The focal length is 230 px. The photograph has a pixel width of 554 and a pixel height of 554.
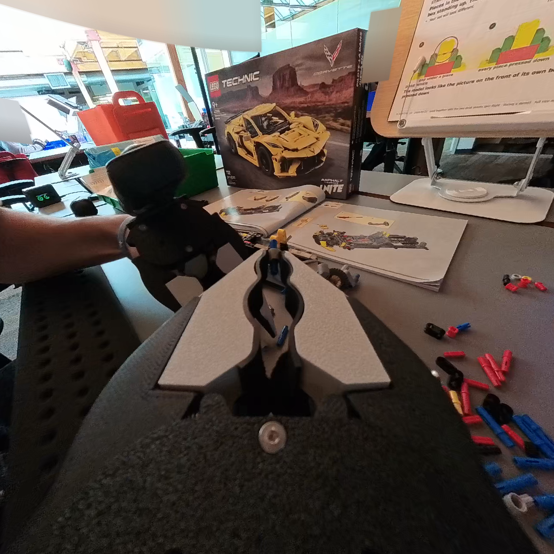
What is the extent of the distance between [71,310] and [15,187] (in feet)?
5.14

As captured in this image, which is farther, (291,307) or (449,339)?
(449,339)

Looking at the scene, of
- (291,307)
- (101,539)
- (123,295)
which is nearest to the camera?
(101,539)

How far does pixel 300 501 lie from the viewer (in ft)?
0.14

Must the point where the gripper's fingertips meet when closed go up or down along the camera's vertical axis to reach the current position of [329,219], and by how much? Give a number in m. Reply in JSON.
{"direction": "up", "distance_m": 0.092}

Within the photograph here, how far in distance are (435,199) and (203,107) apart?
541.9cm

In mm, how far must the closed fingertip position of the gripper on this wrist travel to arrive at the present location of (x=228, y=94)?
582

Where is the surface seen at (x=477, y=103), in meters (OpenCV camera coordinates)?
(0.274, -0.238, 0.318)

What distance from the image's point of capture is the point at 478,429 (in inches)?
6.11

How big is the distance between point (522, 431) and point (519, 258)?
228 millimetres

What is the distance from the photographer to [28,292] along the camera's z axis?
1.064 feet

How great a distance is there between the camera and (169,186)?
0.15 meters

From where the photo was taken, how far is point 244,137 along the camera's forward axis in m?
0.58

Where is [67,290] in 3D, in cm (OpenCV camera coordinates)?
(-28.4, 1.8, 31.5)

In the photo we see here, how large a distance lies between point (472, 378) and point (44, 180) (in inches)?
73.02

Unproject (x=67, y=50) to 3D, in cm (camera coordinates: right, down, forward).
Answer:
(-362.7, -392.2, 402.7)

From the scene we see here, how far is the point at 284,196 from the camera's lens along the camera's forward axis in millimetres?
524

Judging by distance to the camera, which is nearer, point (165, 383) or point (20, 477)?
point (165, 383)

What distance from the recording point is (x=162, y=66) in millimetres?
4675

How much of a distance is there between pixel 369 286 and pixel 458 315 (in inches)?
3.46

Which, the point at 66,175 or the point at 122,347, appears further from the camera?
the point at 66,175

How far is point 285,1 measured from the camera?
401.8 cm

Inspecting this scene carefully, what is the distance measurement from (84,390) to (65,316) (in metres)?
0.13

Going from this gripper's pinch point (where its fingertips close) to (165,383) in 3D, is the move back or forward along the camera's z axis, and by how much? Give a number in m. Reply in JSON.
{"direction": "back", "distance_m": 0.088}

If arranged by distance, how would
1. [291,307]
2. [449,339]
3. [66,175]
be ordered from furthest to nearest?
1. [66,175]
2. [449,339]
3. [291,307]

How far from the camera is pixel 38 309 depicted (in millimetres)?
290

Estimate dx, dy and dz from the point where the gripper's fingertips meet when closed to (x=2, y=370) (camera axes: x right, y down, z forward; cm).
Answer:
(-40.5, 15.4, 19.1)
